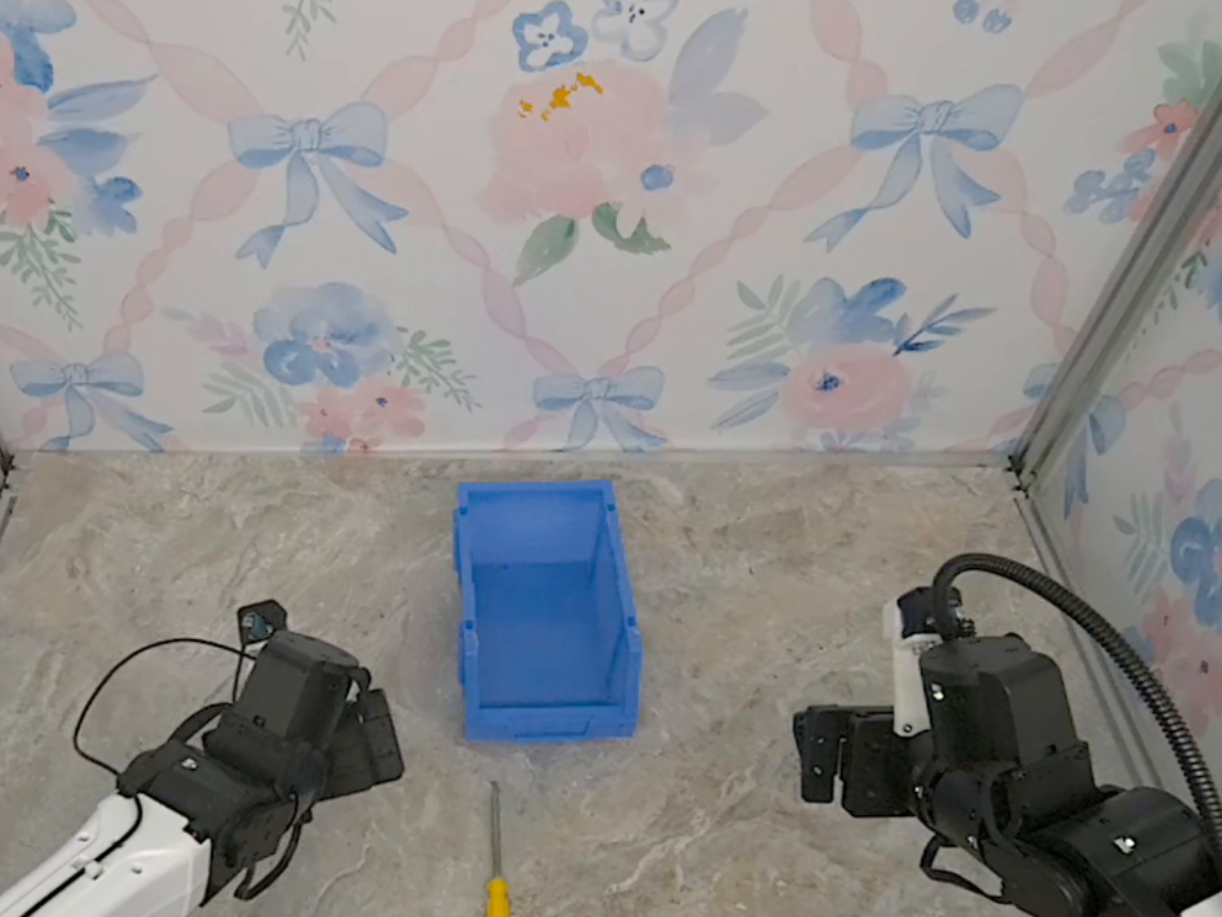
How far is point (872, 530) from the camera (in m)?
1.17
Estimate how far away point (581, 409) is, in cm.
121.6
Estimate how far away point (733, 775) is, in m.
0.98
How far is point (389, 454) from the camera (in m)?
1.25
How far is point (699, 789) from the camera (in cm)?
97.4
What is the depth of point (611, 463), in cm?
122.8
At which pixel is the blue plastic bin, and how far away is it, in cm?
(520, 565), 112.7 cm
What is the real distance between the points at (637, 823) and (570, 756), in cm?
8.5
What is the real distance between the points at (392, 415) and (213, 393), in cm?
19.8
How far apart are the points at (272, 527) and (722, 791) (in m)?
0.53
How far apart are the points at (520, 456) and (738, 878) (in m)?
0.53
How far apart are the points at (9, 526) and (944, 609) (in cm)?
93.8
